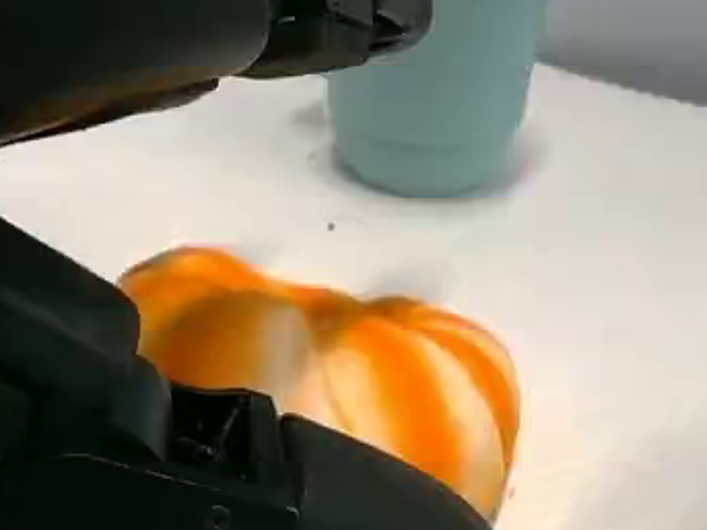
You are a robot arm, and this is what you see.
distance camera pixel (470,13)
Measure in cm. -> 26.4 centimeters.
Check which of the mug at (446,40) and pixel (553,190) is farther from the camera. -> Pixel (553,190).
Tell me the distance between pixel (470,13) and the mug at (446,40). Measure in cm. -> 1.1 centimeters.
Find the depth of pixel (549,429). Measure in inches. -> 8.3 inches.
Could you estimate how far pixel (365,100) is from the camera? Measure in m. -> 0.292 meters.
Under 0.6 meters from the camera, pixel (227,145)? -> Yes.
